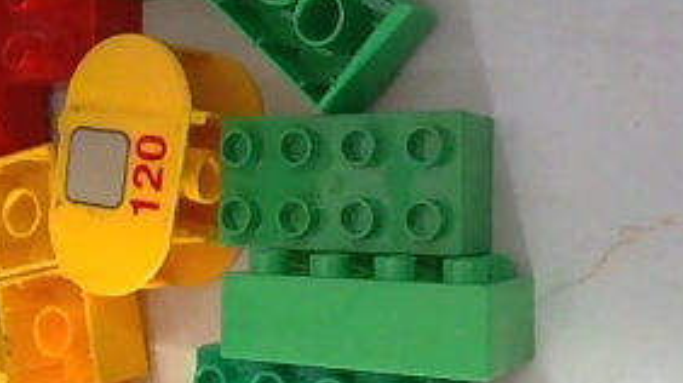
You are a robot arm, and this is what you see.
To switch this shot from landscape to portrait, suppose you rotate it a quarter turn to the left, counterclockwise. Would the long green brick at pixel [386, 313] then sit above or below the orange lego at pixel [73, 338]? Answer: Above.
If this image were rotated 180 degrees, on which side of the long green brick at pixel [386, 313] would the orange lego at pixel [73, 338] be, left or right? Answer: Right.
